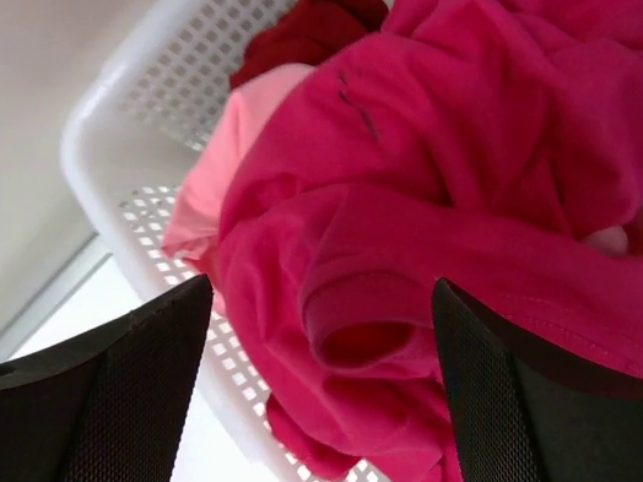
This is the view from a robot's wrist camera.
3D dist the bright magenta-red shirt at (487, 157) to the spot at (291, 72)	0.136 m.
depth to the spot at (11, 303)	0.447 m.
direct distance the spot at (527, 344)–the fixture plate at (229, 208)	Not in frame.
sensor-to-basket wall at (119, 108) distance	0.303 m.
